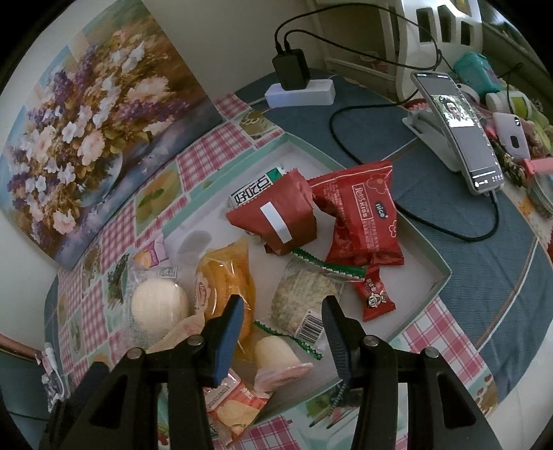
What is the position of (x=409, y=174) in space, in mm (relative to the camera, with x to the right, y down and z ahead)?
(145, -78, 198)

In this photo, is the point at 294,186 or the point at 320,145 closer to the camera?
the point at 294,186

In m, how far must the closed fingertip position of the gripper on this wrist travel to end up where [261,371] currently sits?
0.055

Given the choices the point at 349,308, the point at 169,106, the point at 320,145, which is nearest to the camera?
the point at 349,308

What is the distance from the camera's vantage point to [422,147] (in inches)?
8.06

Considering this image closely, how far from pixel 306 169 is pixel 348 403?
0.241m

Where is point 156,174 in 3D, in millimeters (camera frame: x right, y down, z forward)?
(-250, -139, 360)

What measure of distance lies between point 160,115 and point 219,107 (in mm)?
141

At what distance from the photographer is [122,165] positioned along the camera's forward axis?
0.319 metres

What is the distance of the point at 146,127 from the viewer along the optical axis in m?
0.297

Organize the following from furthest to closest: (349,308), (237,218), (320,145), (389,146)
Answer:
(320,145), (389,146), (349,308), (237,218)

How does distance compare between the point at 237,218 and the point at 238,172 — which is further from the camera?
the point at 238,172

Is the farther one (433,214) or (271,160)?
(271,160)

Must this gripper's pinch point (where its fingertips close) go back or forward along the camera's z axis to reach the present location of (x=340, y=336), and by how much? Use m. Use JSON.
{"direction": "back", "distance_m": 0.052}

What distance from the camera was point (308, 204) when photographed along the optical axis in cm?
14.5

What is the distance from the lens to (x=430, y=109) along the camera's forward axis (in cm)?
20.2

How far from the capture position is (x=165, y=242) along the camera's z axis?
0.805 feet

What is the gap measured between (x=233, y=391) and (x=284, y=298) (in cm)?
8.2

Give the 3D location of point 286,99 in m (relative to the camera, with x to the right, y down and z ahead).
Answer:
(0.011, -0.243, 0.301)

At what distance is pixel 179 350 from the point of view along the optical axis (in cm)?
7.0

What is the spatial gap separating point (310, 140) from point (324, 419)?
315 millimetres

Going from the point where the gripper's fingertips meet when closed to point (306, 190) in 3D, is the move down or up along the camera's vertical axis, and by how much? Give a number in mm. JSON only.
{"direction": "up", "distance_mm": 74}

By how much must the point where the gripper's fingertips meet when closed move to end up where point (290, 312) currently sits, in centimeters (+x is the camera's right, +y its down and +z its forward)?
(0.7, 1.6, 3.0)

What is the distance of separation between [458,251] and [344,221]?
12.5 centimetres

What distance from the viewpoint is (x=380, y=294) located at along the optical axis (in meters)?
0.149

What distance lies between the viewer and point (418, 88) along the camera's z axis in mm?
160

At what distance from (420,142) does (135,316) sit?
0.371 m
